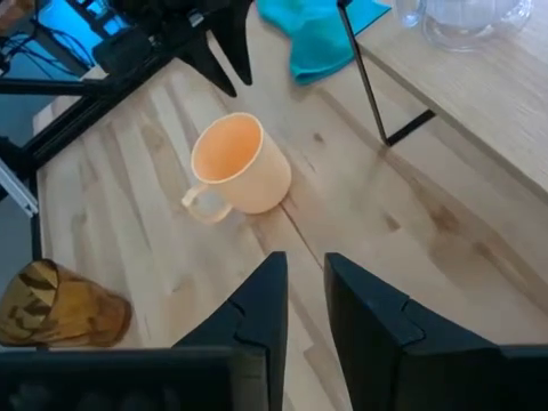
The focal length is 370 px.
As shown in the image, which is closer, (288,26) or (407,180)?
(407,180)

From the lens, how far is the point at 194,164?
391mm

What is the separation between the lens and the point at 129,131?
0.64 meters

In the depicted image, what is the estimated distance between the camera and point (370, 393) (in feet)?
0.24

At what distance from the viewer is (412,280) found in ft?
1.09

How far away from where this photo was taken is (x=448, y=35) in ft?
0.81

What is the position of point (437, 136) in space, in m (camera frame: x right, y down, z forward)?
(0.170, -0.072, 0.384)

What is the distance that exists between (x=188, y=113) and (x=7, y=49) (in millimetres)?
1435

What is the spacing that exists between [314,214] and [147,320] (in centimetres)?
23.3

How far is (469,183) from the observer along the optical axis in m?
0.35

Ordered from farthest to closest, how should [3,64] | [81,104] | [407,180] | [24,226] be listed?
1. [3,64]
2. [81,104]
3. [24,226]
4. [407,180]

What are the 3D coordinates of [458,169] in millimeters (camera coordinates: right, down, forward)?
(179, -35, 358)

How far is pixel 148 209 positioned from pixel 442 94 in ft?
1.36

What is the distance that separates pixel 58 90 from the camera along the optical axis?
0.64m

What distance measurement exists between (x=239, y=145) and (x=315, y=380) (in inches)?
10.04

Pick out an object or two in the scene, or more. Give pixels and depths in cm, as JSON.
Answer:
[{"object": "mug", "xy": [244, 169], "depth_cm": 35.8}]

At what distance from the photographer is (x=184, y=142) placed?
56.1cm

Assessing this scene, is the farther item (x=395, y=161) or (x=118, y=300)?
(x=118, y=300)
